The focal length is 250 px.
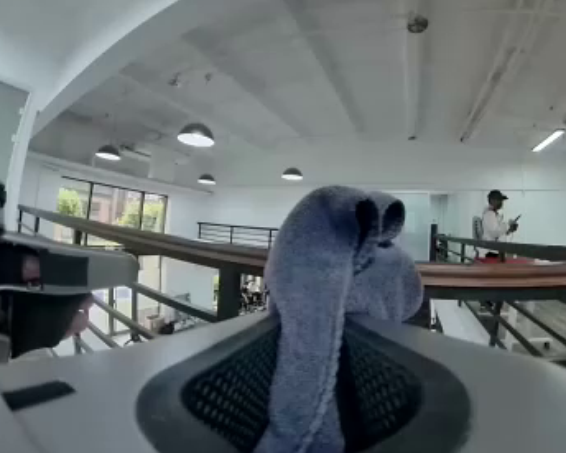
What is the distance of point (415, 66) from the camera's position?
304.2 centimetres

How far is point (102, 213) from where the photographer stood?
644.0 cm

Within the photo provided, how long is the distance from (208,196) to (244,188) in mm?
1827

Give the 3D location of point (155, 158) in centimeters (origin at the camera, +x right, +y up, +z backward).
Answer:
(-317.8, 159.2, -569.1)

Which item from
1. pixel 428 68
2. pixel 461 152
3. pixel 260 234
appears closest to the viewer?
pixel 428 68

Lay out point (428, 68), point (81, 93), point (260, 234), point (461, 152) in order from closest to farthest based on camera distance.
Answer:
point (81, 93) → point (428, 68) → point (461, 152) → point (260, 234)

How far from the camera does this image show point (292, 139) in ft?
23.32

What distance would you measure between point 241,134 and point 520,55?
627.7cm

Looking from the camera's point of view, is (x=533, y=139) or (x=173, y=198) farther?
(x=173, y=198)

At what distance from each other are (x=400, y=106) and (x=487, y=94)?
175.4cm

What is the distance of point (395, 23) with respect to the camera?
235.1 cm

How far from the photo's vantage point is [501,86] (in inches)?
106.95

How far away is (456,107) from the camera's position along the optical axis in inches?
157.46

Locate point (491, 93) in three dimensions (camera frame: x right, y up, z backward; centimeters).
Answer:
(354.3, 218.6, -301.5)

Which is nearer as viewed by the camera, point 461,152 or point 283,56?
point 283,56

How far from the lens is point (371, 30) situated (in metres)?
2.57

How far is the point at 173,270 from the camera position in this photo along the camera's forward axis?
327.52 inches

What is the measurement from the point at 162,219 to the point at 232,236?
2.51 metres

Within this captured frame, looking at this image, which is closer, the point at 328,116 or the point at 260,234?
the point at 328,116

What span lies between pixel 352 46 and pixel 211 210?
741.7 cm

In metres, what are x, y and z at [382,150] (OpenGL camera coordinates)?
(2.735, 2.050, -6.270)

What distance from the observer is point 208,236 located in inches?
358.83

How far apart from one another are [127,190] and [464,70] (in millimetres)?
8892
